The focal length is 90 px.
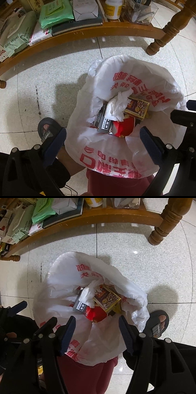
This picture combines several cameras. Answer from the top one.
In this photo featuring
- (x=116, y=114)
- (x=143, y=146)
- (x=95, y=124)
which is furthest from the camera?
(x=95, y=124)

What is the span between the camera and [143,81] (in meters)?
0.19

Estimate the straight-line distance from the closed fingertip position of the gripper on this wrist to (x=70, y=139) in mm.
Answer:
65

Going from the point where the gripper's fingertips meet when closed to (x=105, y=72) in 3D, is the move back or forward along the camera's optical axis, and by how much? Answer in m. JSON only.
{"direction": "forward", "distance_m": 0.029}

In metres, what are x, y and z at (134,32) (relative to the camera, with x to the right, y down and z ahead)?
(0.118, -0.218, 0.232)

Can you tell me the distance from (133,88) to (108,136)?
184 mm

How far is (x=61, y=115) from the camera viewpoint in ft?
1.21

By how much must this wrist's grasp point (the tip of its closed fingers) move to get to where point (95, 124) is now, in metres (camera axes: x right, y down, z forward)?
(-0.015, 0.049, 0.169)

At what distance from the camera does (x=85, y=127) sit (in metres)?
0.21

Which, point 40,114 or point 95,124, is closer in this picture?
point 95,124

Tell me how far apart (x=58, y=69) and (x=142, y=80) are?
34.9 cm

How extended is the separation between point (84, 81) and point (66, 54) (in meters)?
0.17

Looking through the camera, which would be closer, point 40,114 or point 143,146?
point 143,146

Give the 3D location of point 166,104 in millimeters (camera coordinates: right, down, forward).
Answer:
(174, 16, 189)

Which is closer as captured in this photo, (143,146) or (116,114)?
(143,146)

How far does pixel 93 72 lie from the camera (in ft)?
0.51

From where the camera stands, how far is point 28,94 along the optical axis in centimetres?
37.4

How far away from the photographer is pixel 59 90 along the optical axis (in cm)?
37.4

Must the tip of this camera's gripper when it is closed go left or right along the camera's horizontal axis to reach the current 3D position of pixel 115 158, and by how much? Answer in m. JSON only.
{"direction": "right", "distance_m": 0.036}

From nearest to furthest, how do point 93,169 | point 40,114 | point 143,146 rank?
point 93,169
point 143,146
point 40,114

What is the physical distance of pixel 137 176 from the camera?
0.436 feet

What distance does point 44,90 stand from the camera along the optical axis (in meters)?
0.37

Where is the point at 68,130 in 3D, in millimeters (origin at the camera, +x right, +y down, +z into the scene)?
(-47, 51, 136)

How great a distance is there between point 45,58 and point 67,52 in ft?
0.41

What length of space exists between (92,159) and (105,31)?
13.17 inches

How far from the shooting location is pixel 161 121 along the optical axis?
0.20 m

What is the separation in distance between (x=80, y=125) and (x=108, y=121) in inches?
6.01
